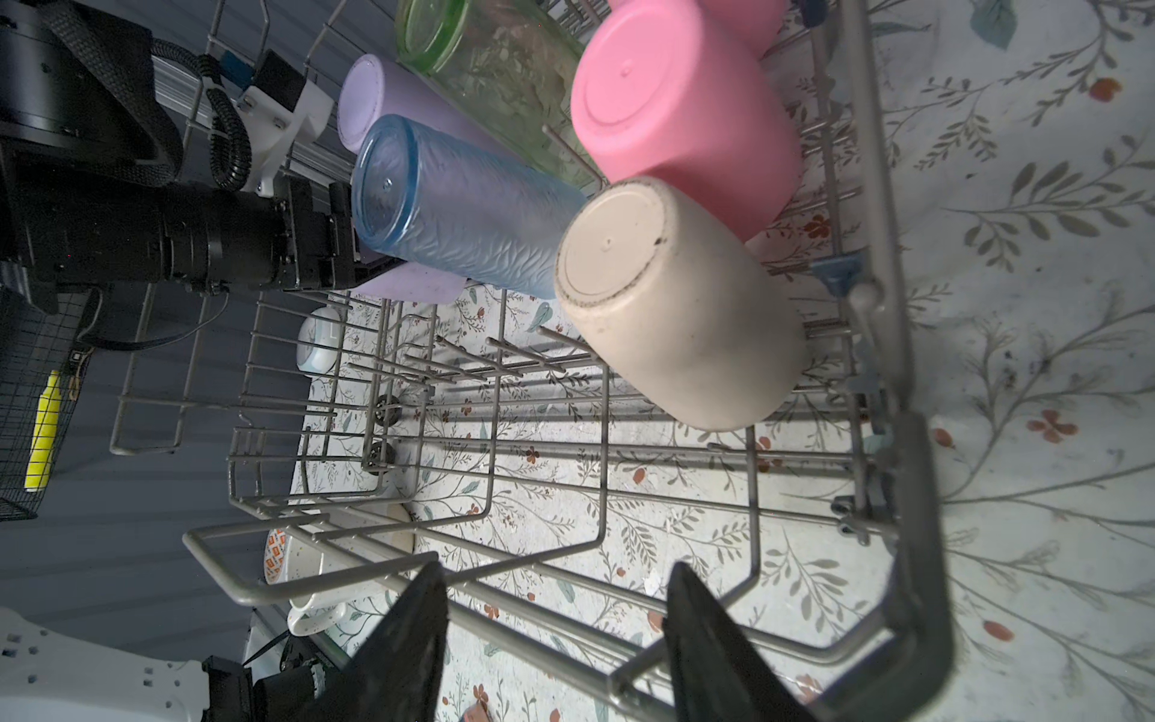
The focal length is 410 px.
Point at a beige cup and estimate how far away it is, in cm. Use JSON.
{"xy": [668, 296], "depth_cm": 12.7}
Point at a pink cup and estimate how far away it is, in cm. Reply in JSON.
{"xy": [680, 114], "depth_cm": 14.1}
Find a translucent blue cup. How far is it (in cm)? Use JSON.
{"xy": [455, 209], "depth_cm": 21.2}
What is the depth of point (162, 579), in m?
0.61
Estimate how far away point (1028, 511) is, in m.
0.16
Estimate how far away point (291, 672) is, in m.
0.47
